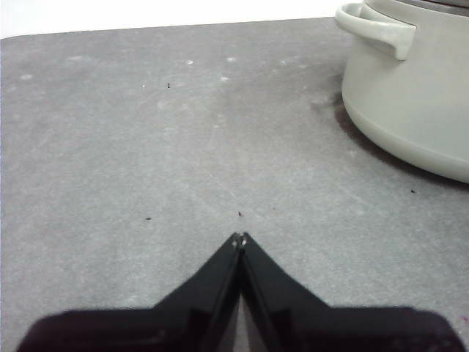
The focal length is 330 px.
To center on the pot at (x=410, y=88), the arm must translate right.
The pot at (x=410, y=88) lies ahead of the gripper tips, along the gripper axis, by 5.7 in.
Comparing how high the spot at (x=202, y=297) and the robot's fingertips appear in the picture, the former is lower.
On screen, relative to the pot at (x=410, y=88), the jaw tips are lower.
